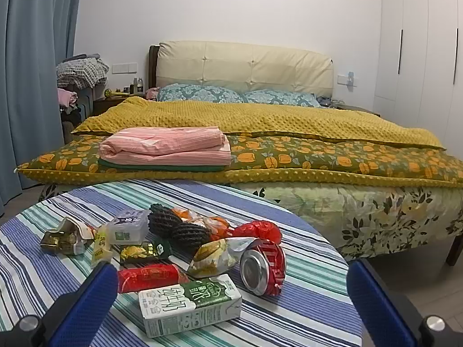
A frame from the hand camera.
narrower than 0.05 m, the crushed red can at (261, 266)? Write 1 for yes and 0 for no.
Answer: 0
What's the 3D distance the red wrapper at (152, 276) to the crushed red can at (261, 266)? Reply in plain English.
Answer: The vector from the red wrapper at (152, 276) to the crushed red can at (261, 266) has a length of 0.142 m.
